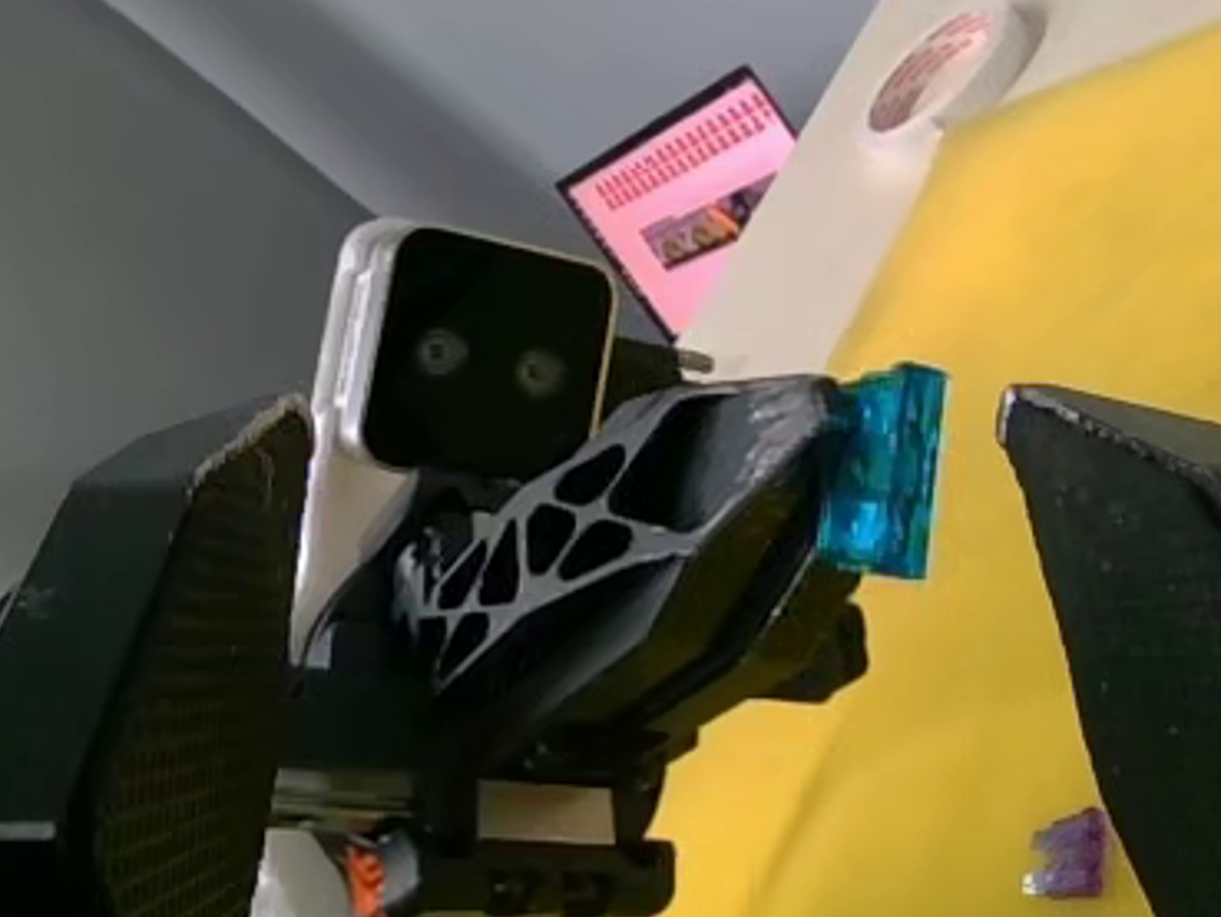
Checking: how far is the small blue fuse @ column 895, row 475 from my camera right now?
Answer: 4.4 inches.
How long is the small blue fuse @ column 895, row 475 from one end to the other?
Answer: 0.7 inches.
